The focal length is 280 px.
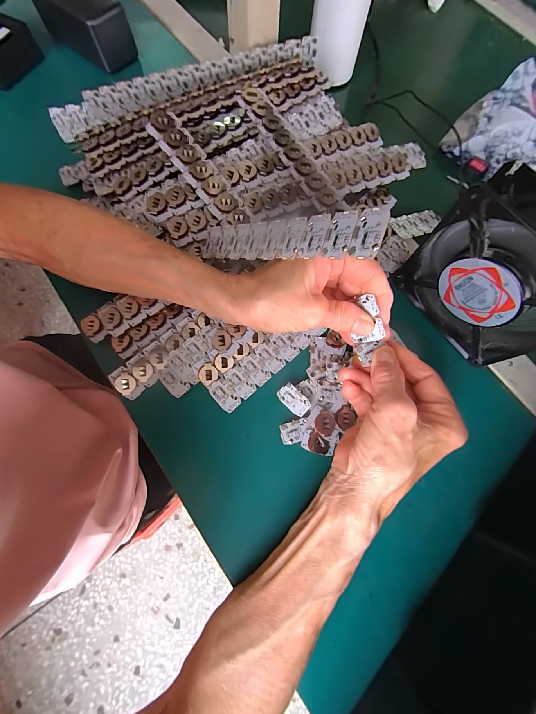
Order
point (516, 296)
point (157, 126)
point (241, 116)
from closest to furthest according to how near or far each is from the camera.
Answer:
point (516, 296)
point (157, 126)
point (241, 116)

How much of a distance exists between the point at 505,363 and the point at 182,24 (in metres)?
0.615

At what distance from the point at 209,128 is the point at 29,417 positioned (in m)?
0.344

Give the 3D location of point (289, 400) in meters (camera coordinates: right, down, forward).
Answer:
(0.020, 0.040, 0.251)

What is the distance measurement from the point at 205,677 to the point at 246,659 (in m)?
0.034

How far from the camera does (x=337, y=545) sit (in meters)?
0.174

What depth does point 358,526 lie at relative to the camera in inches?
6.65

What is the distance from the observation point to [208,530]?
0.228m

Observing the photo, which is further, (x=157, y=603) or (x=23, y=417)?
(x=157, y=603)

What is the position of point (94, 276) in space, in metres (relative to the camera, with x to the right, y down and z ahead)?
(-0.148, -0.069, 0.235)

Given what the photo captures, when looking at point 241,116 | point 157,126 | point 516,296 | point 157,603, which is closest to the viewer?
point 516,296

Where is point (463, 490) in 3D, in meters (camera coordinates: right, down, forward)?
(0.173, 0.118, 0.245)

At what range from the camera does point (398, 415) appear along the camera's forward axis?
0.570 feet

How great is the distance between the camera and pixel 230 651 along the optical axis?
0.179m

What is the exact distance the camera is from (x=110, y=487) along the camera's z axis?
0.336m

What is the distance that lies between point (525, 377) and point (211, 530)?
0.326 metres

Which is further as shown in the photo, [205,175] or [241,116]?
[241,116]

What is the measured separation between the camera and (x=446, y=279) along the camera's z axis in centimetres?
23.7

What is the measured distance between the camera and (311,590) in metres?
0.173

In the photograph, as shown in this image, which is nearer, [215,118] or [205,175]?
[205,175]

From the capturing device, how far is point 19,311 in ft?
3.528

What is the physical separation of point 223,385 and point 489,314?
0.229m

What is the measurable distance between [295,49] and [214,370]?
35.5 cm
